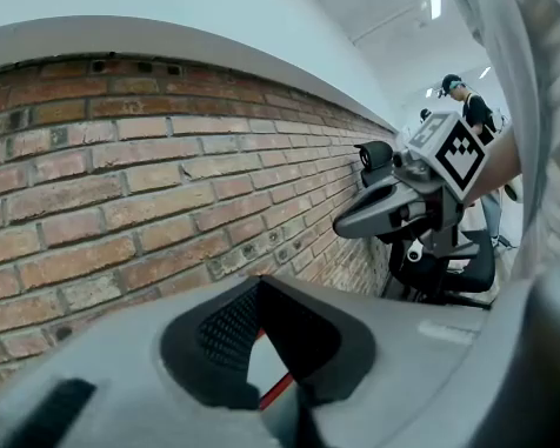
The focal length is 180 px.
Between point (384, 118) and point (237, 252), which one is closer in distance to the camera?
point (237, 252)

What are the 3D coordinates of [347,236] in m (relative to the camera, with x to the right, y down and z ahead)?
(0.082, 0.017, 0.216)

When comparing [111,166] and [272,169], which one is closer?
[111,166]

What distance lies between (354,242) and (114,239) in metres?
0.990

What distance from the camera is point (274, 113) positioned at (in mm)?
571

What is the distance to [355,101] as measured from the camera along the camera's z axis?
3.078 feet

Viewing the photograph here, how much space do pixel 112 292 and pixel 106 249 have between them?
0.262ft

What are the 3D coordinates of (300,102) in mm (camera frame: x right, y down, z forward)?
(112, -555, 707)

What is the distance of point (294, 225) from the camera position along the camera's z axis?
60.0 centimetres

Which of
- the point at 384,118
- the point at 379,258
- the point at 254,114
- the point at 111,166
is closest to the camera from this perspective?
the point at 111,166

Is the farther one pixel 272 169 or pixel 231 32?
pixel 272 169

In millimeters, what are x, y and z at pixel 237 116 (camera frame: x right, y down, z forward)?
(-122, -316, 451)

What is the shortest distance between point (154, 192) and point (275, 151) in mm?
404

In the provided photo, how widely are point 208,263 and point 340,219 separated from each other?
0.985ft

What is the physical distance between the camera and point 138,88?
247 millimetres

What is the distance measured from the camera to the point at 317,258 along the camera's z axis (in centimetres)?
68.4

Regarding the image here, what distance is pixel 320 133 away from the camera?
801 mm

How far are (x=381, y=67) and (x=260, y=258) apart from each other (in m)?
4.208

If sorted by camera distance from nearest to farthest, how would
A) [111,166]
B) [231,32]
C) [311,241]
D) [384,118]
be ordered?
[111,166] → [231,32] → [311,241] → [384,118]

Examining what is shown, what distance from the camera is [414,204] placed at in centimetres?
17.6

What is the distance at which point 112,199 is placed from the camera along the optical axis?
0.240 m

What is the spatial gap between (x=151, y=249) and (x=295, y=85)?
75.7 centimetres

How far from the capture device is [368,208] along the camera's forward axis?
202 millimetres
